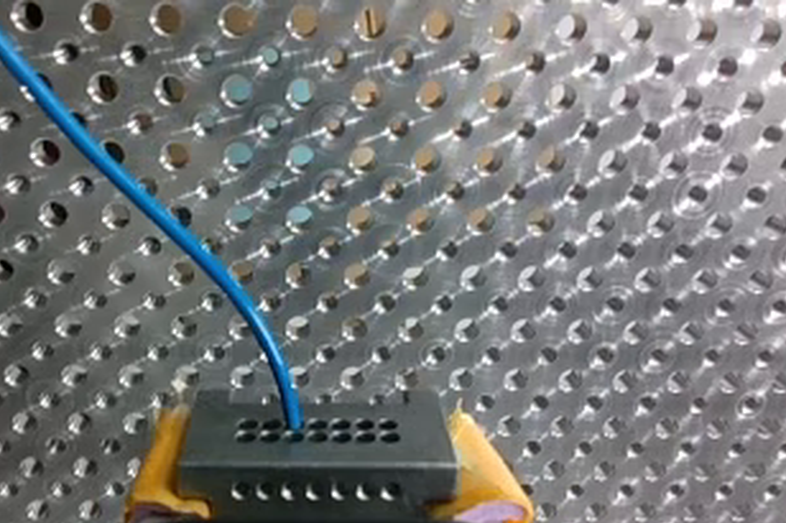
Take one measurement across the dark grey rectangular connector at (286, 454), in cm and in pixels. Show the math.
True span ≈ 4.3 cm
Endpoints: (182, 454), (452, 454)
Span in the image = 452 − 182 = 270 px
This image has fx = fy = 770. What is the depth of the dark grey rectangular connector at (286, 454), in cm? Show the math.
Distance = focal length × true span ÷ span in the image = 770 × 4.3 ÷ 270 = 12.3 cm
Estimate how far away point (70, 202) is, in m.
0.251
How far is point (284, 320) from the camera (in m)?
0.272
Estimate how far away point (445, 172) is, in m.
0.250
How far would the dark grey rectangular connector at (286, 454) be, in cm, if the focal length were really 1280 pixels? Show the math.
Distance = focal length × true span ÷ span in the image = 1280 × 4.3 ÷ 270 = 20.4 cm
